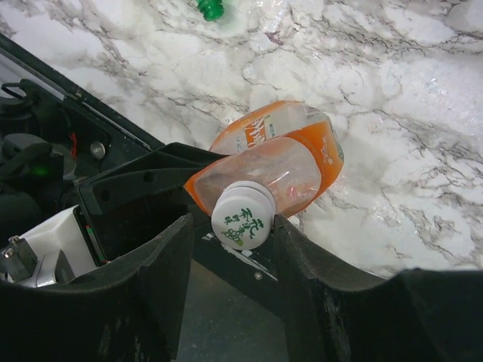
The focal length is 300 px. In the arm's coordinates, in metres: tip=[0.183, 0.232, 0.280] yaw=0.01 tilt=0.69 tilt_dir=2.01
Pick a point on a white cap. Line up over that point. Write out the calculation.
White cap: at (244, 211)
Where the gripper would land: (306, 149)
Error right in the image ≈ 0.008 m (measured in the arm's xy plane; from this camera angle, the point appears left of the landing spot)
Error up in the image ≈ 0.007 m (measured in the arm's xy plane; from this camera angle, the point appears below the landing spot)
Image right, in the arm's axes = (cos(yaw), sin(yaw)) = (cos(0.01), sin(0.01)) = (1.000, 0.010)
Image up, in the arm's axes = (-sin(yaw), cos(yaw)) = (-0.010, 1.000)
Move = error right * image right + error up * image up = 0.008 * (1.000, 0.010) + 0.007 * (-0.010, 1.000) = (0.008, 0.007) m
New position = tip + move = (0.183, 0.232) + (0.008, 0.007) = (0.191, 0.239) m
Length of the move = sqrt(0.008^2 + 0.007^2) = 0.011 m
Lined up to begin with (within 0.02 m)? 0.011 < 0.02, so yes
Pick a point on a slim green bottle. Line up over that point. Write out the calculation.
Slim green bottle: at (210, 15)
Where the gripper would land: (306, 149)
Error right in the image ≈ -0.115 m
Error up in the image ≈ 0.165 m
Image right, in the arm's axes = (cos(yaw), sin(yaw)) = (cos(0.01), sin(0.01)) = (1.000, 0.010)
Image up, in the arm's axes = (-sin(yaw), cos(yaw)) = (-0.010, 1.000)
Move = error right * image right + error up * image up = -0.115 * (1.000, 0.010) + 0.165 * (-0.010, 1.000) = (-0.117, 0.164) m
New position = tip + move = (0.183, 0.232) + (-0.117, 0.164) = (0.066, 0.396) m
Length of the move = sqrt((-0.117)^2 + 0.164^2) = 0.201 m
Lined up to begin with (within 0.02 m)? 0.201 >= 0.02, so no
